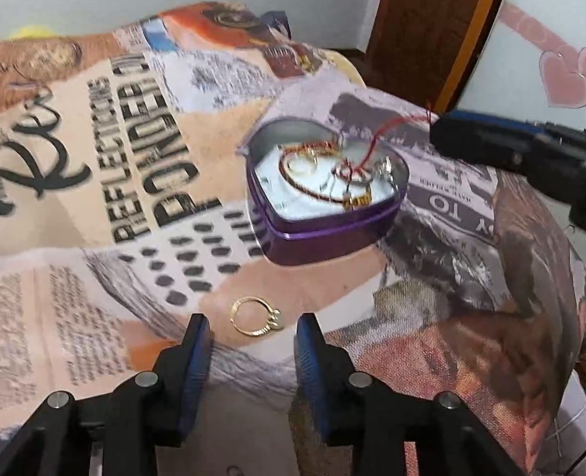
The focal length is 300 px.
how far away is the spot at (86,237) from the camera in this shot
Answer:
About 0.148 m from the camera.
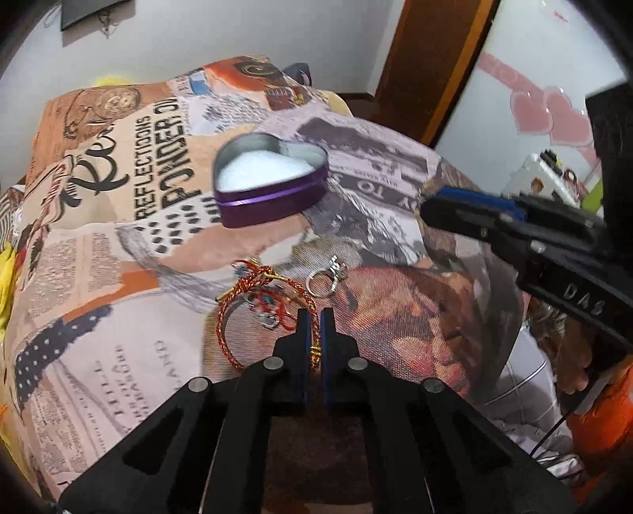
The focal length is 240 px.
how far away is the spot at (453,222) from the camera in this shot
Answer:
About 0.109 m from the camera.
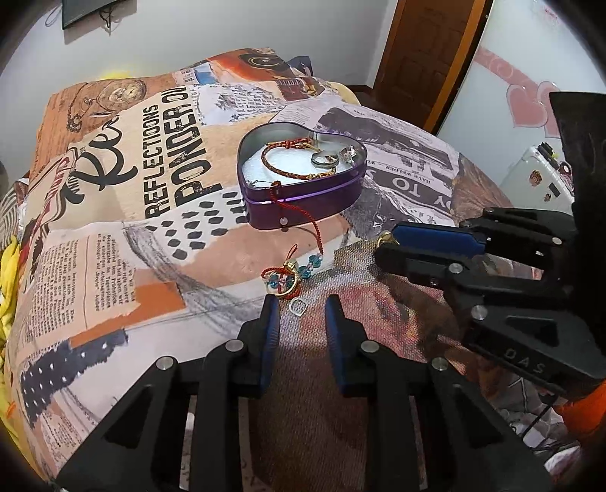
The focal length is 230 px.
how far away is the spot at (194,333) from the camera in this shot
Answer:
About 0.096 m from the camera.
